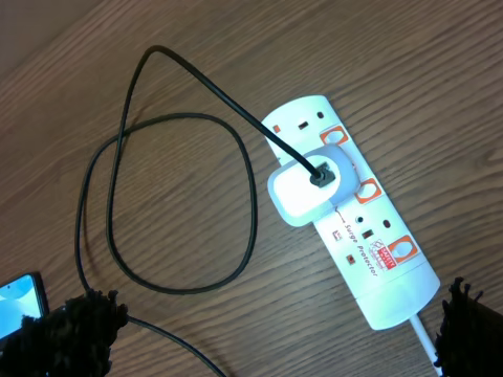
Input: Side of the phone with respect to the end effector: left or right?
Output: Left.
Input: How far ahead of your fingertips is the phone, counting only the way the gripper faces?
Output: 0.222 m.
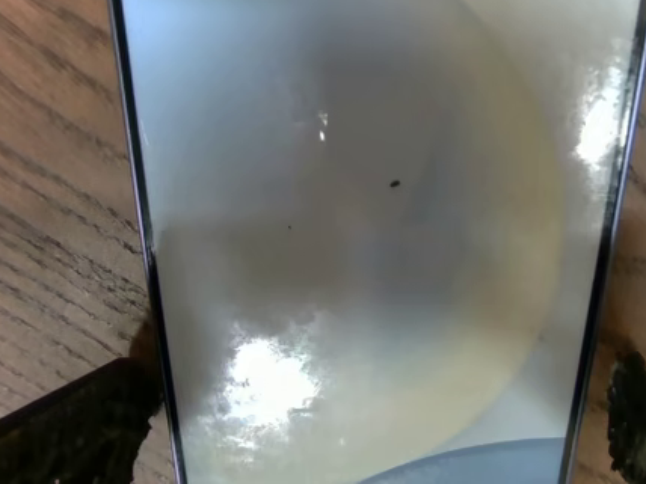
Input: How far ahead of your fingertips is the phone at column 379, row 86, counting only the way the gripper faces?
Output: 0.008 m.
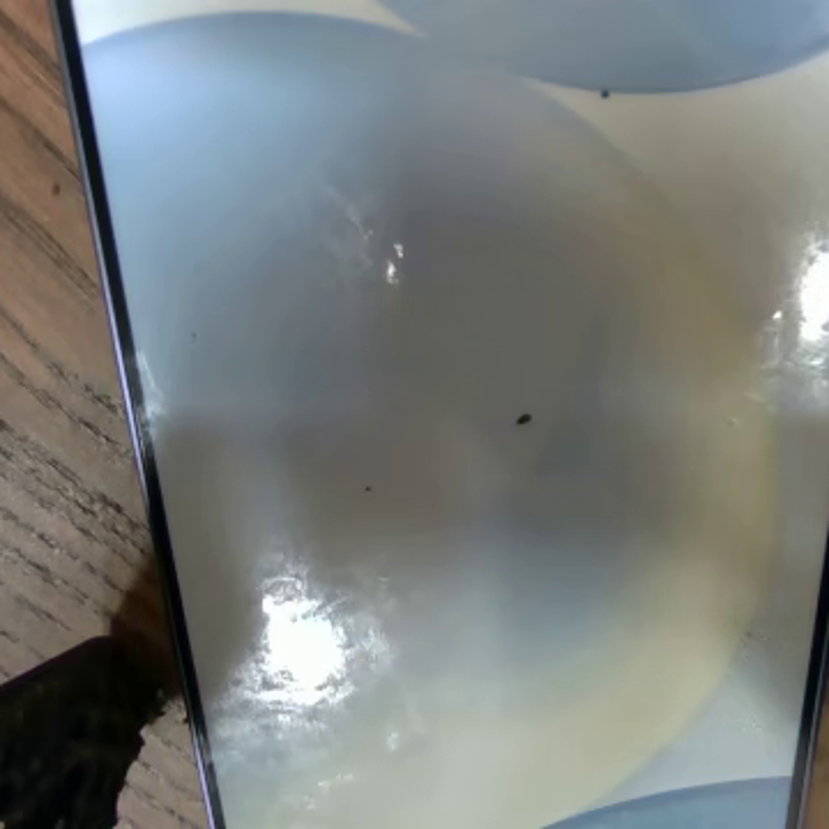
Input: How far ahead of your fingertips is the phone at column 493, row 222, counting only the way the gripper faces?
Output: 0.009 m.
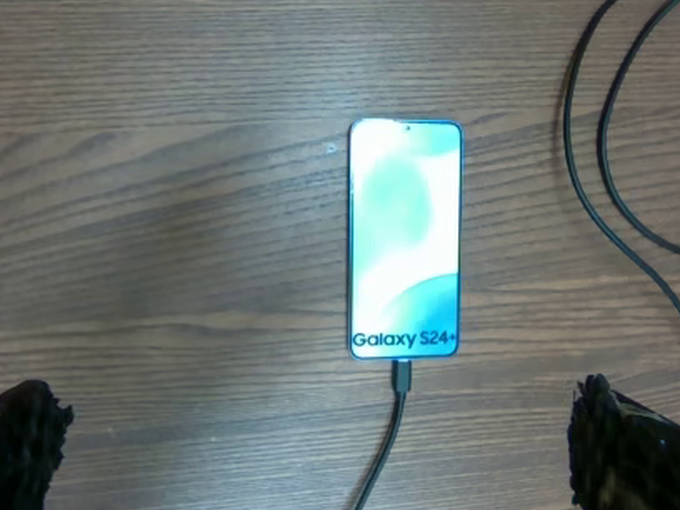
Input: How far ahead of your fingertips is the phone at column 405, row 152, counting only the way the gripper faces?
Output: 0.268 m.
